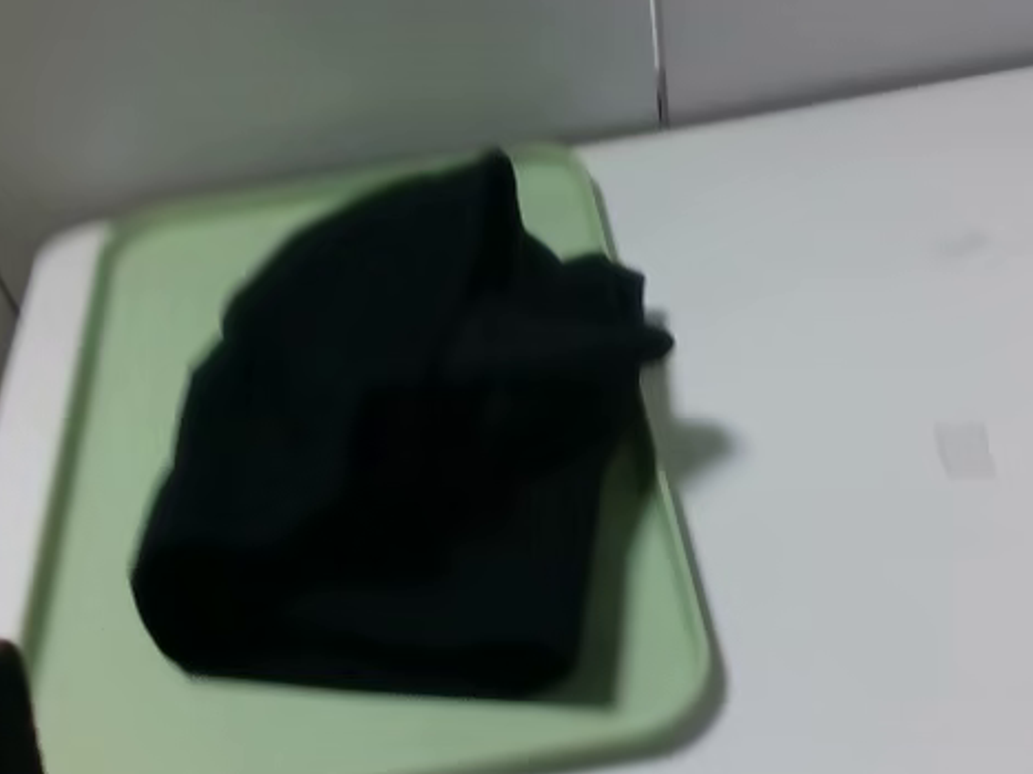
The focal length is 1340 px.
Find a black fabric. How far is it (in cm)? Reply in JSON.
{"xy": [412, 403], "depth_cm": 50.1}
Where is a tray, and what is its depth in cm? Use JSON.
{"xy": [158, 752], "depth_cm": 48.7}
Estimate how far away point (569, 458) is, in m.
0.527
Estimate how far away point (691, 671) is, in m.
0.479
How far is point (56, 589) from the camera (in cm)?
55.5
